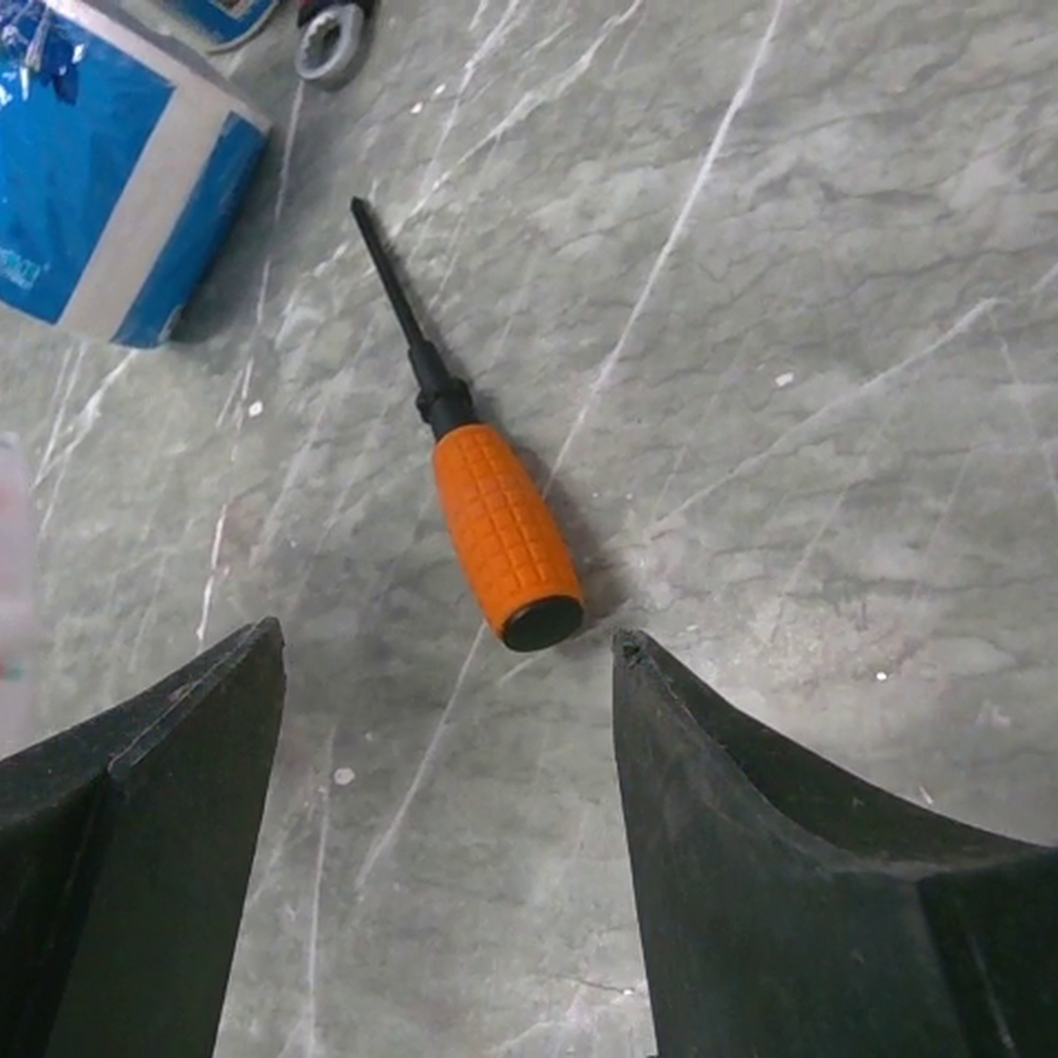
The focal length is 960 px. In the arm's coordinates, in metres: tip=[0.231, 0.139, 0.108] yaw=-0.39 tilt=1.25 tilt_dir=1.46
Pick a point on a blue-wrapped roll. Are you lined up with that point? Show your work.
Blue-wrapped roll: pixel (67, 188)
Where the gripper would land if it went straight down: (723, 695)
Gap right in the picture ≈ -0.183 m
Gap up in the picture ≈ 0.174 m
Picture right, in the arm's axes = (cos(yaw), sin(yaw)) = (cos(-0.39), sin(-0.39)) = (0.925, -0.380)
Picture up, in the arm's axes = (-sin(yaw), cos(yaw)) = (0.380, 0.925)
Move = gap right × picture right + gap up × picture up = -0.183 × (0.925, -0.380) + 0.174 × (0.380, 0.925) = (-0.103, 0.230) m
Goal = tip + move = (0.231, 0.139) + (-0.103, 0.230) = (0.128, 0.369) m
Length of the move = √((-0.103)² + 0.230²) = 0.252 m
Lined up (within 0.02 m)? 0.252 ≥ 0.02, so no
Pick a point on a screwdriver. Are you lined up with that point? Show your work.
Screwdriver: pixel (503, 527)
Where the gripper would land if it went straight down: (723, 695)
Gap right in the picture ≈ -0.043 m
Gap up in the picture ≈ 0.043 m
Picture right, in the arm's axes = (cos(yaw), sin(yaw)) = (cos(-0.39), sin(-0.39)) = (0.925, -0.380)
Picture up, in the arm's axes = (-sin(yaw), cos(yaw)) = (0.380, 0.925)
Move = gap right × picture right + gap up × picture up = -0.043 × (0.925, -0.380) + 0.043 × (0.380, 0.925) = (-0.023, 0.056) m
Goal = tip + move = (0.231, 0.139) + (-0.023, 0.056) = (0.208, 0.195) m
Length of the move = √((-0.023)² + 0.056²) = 0.061 m
Lined up (within 0.02 m)? 0.061 ≥ 0.02, so no
